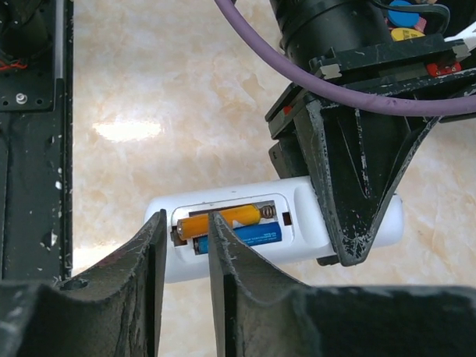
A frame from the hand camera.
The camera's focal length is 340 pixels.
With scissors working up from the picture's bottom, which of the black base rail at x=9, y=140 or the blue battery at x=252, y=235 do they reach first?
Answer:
The blue battery.
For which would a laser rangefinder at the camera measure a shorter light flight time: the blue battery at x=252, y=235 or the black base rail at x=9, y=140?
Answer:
The blue battery.
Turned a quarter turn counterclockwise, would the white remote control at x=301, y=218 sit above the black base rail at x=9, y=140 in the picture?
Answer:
Yes.
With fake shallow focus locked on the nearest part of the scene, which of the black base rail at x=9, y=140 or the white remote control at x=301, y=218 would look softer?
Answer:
The black base rail.
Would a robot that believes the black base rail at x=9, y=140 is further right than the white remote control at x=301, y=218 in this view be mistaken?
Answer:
Yes.
